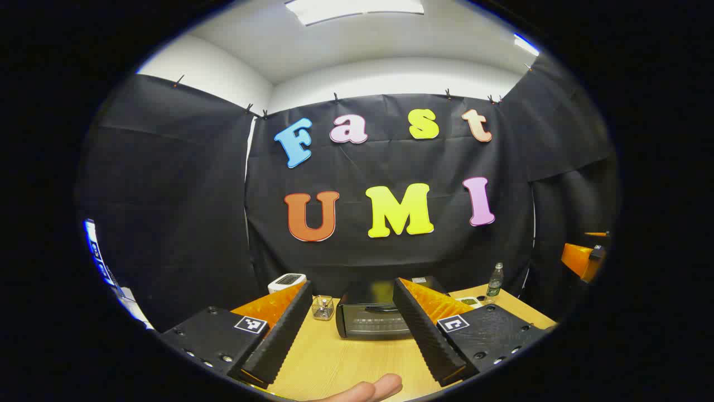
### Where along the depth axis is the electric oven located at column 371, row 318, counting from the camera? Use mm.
About 389 mm from the camera.

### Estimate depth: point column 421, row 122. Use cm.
Depth: 86.6 cm.

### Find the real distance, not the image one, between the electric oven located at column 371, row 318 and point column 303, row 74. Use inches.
They're about 69.4 in apart.

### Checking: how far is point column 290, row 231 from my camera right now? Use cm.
I'd estimate 87.2 cm.

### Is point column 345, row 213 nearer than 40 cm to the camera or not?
no

